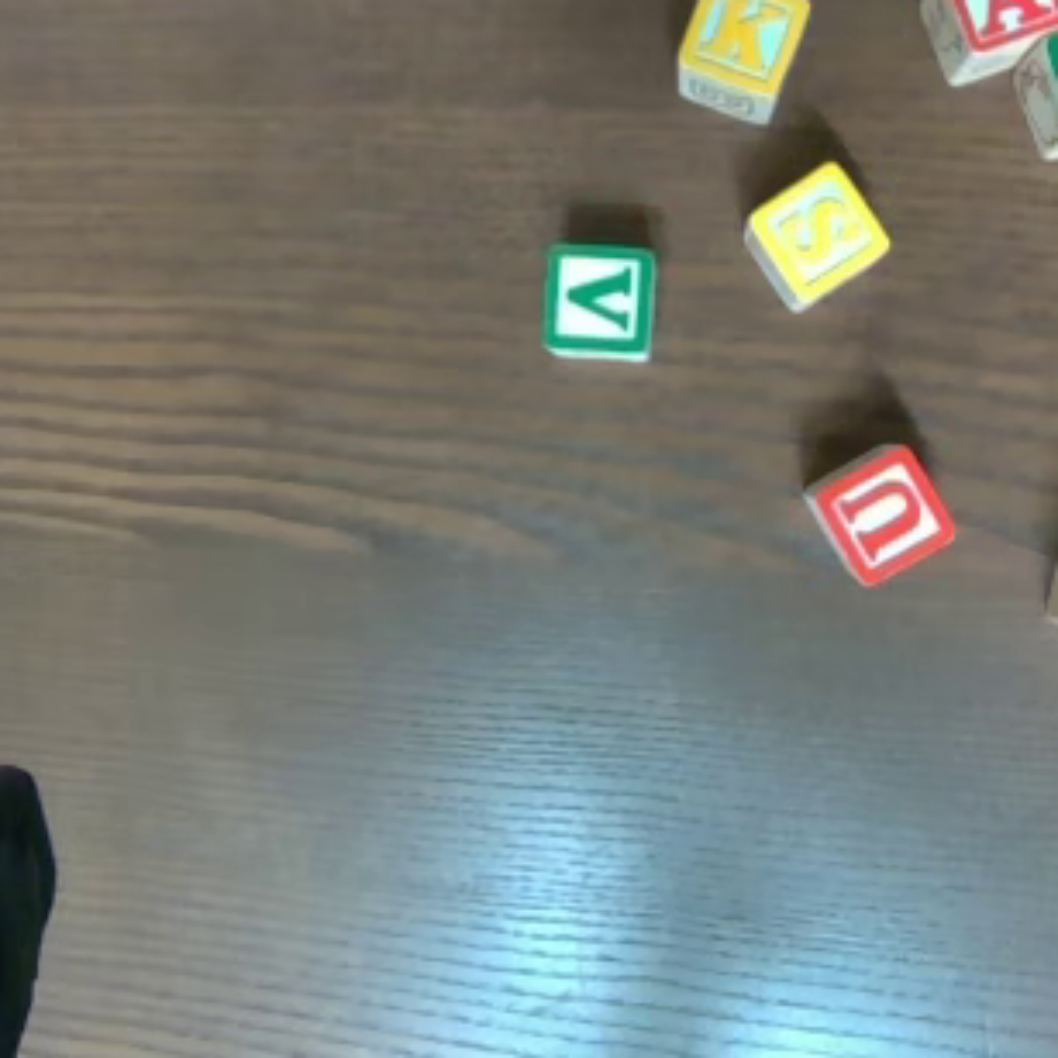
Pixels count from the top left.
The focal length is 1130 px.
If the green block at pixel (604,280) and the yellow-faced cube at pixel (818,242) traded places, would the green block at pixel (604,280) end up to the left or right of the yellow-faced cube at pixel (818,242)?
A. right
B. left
A
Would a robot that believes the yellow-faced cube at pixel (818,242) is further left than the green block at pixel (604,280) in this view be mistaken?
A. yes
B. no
A
